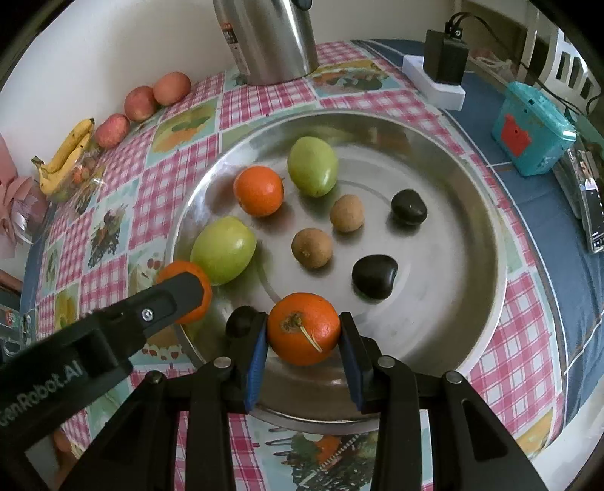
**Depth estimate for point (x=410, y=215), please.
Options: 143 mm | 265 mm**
143 mm

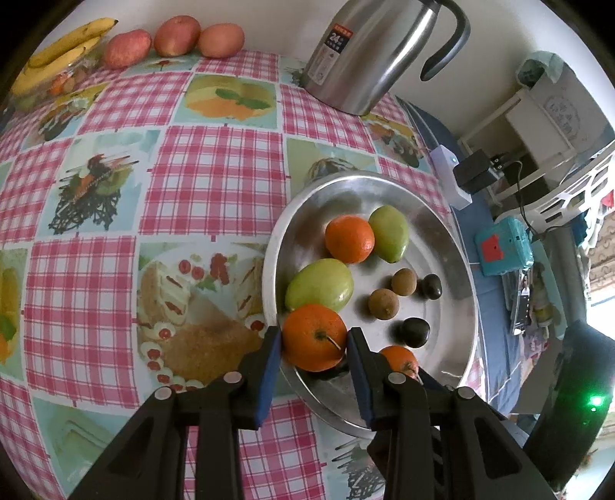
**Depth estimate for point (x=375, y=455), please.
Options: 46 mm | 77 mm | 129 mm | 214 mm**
77 mm

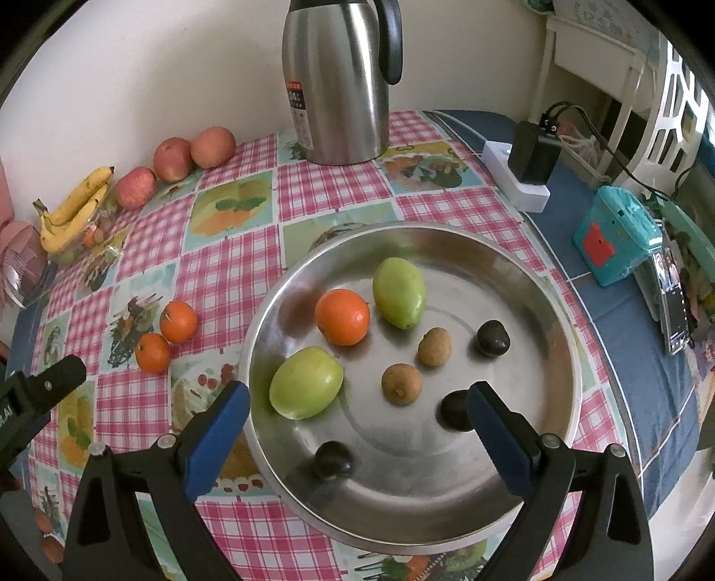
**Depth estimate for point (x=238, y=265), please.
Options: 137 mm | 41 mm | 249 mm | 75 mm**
249 mm

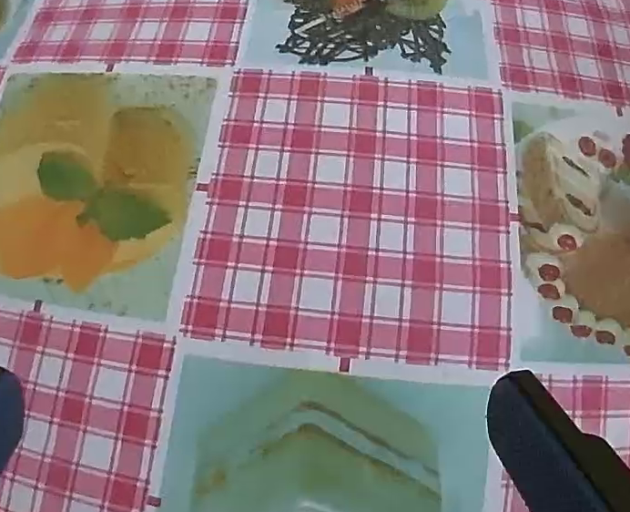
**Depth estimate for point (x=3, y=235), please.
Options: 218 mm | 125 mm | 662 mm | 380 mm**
218 mm

